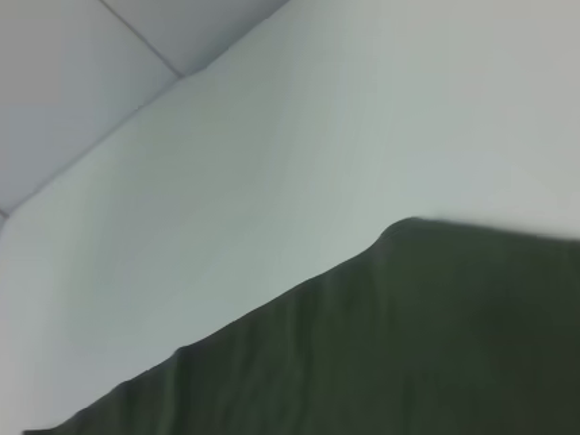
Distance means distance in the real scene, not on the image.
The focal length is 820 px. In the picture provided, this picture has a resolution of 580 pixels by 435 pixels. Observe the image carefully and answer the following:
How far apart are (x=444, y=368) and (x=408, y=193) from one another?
150 mm

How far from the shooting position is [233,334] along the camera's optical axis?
23.16 inches

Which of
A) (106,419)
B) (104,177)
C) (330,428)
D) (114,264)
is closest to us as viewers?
(330,428)

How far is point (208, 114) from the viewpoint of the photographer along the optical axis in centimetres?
87.9

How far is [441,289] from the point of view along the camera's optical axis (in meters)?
0.466

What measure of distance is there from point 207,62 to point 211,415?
0.555m

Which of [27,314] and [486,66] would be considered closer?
[486,66]

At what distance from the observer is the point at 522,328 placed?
40.9cm

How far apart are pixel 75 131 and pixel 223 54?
9.99 inches

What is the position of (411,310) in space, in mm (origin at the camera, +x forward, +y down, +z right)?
(472, 53, 70)

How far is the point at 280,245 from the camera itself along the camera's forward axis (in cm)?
61.9

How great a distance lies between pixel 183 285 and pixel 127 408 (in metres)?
0.115

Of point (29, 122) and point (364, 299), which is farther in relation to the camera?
point (29, 122)

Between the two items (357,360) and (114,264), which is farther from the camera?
(114,264)

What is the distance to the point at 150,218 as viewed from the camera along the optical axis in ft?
2.700

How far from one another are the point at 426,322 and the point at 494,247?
0.055 m

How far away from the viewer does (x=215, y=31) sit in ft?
3.172

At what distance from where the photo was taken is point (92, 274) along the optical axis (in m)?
0.844

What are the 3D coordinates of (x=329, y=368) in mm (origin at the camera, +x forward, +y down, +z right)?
(492, 91, 24)

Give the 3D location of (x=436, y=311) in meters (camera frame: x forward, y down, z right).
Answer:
(0.458, 0.052, 0.081)

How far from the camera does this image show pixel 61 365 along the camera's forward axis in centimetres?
76.7

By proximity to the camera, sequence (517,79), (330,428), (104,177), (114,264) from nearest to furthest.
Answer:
1. (330,428)
2. (517,79)
3. (114,264)
4. (104,177)

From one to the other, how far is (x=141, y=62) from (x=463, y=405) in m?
0.714
